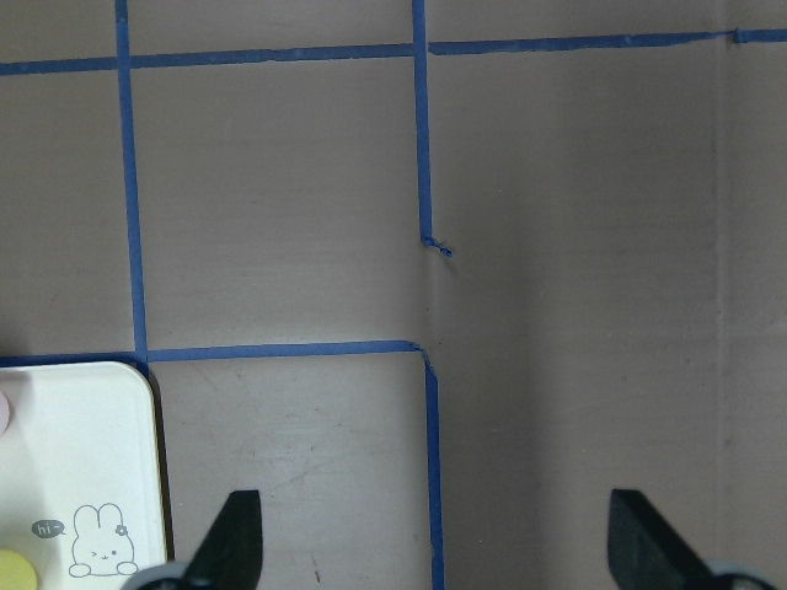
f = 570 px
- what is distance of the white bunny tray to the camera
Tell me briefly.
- The depth is 19 in.
